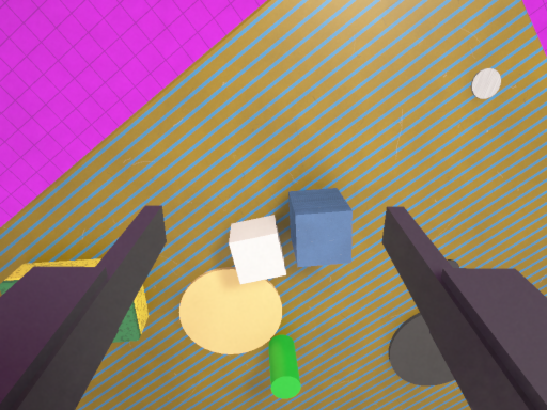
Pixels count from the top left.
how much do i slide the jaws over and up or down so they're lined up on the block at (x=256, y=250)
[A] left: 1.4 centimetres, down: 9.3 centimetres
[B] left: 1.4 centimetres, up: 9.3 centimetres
A
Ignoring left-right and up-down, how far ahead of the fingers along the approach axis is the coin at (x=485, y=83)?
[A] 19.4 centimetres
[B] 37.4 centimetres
A
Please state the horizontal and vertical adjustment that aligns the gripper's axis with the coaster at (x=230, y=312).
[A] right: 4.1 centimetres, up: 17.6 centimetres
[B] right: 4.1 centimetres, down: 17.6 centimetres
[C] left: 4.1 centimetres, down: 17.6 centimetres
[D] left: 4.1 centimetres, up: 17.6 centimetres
C
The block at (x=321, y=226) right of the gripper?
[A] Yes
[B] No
A
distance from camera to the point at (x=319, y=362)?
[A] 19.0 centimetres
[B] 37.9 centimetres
B
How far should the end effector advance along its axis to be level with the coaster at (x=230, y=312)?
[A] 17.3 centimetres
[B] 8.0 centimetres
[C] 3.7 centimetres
A
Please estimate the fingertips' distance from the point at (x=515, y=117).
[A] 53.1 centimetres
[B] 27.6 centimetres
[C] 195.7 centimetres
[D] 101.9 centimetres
B
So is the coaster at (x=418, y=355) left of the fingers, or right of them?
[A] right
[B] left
A
